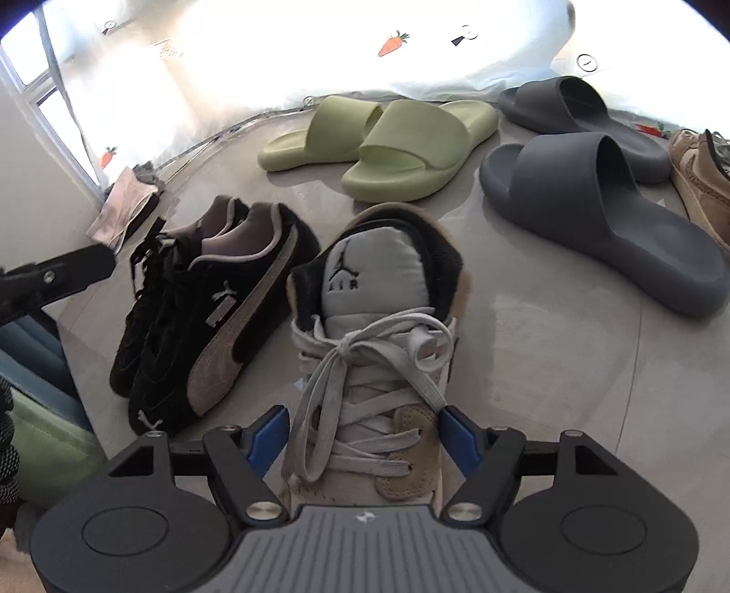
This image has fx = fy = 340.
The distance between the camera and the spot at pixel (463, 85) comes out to 45.4 cm.
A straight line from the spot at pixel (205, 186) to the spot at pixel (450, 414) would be 67.7 cm long.
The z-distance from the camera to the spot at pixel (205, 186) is 59.2 cm.
